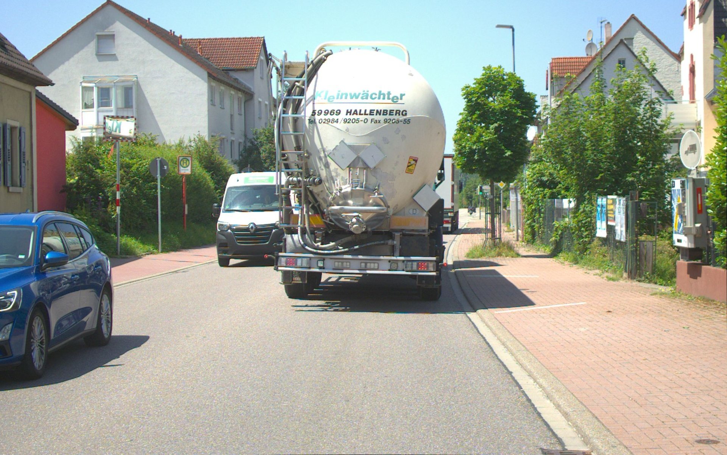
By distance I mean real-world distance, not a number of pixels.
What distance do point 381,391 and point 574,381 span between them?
1.73 metres

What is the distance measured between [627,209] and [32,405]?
18.1m

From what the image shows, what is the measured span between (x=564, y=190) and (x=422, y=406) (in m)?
30.3

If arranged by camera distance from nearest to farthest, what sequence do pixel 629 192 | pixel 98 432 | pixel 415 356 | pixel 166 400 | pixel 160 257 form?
pixel 98 432
pixel 166 400
pixel 415 356
pixel 629 192
pixel 160 257

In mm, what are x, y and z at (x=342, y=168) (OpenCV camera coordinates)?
(-255, -745, 18075)

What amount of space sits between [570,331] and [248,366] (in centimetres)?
477

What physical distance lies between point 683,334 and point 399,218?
496 centimetres

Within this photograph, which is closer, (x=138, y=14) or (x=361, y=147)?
(x=361, y=147)

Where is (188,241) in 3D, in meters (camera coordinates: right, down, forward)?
(-5.43, 0.59, 40.90)

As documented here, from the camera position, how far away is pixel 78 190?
3823 cm

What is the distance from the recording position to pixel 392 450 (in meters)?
8.21

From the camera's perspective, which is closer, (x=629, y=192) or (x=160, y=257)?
(x=629, y=192)

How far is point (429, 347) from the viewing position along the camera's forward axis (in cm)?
1429

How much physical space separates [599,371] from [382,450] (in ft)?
13.7

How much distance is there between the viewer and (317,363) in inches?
502

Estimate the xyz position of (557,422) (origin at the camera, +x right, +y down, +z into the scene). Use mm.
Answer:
(1420, 1436, 9391)

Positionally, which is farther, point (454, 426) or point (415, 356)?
point (415, 356)

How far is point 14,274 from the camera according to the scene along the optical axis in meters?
11.8

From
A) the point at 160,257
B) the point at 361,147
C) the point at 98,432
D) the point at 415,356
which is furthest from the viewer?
the point at 160,257

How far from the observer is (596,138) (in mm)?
31310

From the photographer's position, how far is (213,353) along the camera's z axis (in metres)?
13.1

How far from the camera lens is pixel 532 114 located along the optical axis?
34760 mm

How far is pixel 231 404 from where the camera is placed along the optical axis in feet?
32.8
